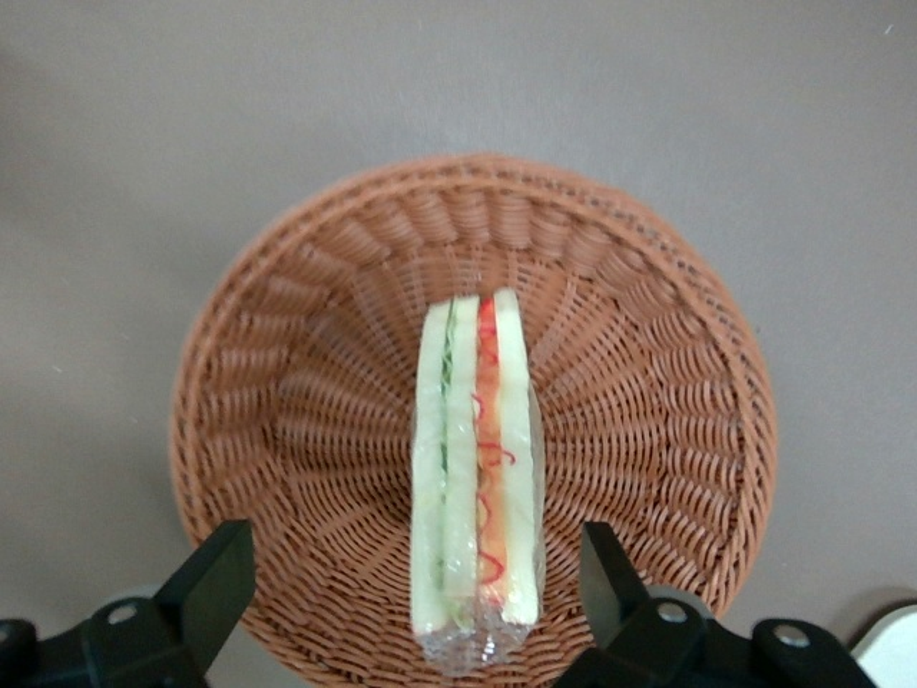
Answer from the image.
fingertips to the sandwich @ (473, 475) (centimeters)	6.0
